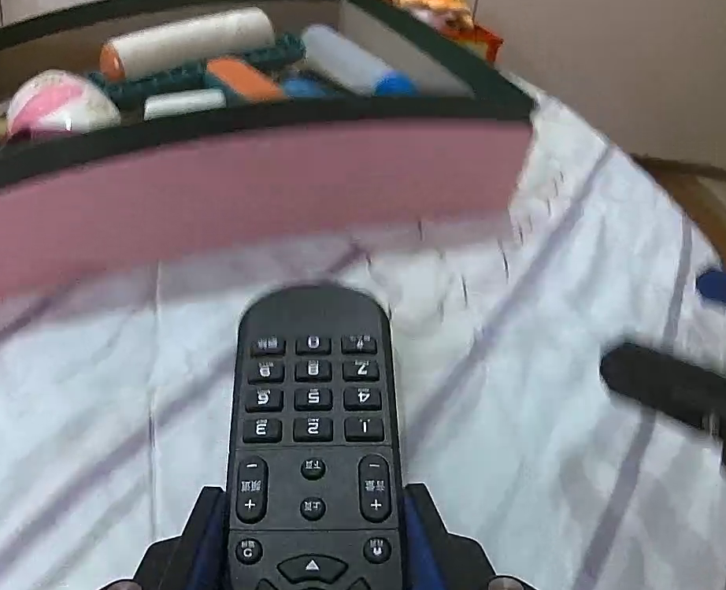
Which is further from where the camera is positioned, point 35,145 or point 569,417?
point 569,417

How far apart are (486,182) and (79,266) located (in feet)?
0.539

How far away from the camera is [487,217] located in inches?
8.30

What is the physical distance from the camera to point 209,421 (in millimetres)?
126

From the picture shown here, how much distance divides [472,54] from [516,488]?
0.191 meters

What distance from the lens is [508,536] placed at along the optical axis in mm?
114

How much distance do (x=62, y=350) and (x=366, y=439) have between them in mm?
101

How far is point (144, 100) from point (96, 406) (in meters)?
0.170

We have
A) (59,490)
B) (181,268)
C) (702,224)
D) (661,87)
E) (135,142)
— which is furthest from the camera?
(702,224)

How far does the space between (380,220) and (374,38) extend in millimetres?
171

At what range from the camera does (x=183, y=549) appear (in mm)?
79

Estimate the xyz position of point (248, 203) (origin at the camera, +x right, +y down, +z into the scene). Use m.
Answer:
(-0.039, -0.033, 0.166)

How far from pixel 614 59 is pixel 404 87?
165.8cm

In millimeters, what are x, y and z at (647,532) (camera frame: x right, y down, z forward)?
(91, 67, 118)

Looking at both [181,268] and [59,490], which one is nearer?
[59,490]

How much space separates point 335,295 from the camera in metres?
0.143

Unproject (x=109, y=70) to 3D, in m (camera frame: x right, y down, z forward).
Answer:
(-0.132, -0.129, 0.220)

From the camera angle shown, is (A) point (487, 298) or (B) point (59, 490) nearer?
(B) point (59, 490)

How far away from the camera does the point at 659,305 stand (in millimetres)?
192

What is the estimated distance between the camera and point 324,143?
16.0cm

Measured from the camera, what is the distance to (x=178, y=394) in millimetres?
131

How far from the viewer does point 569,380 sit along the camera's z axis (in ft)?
0.506

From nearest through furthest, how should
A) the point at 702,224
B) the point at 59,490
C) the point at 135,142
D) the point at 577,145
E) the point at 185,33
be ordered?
the point at 59,490 → the point at 135,142 → the point at 185,33 → the point at 577,145 → the point at 702,224
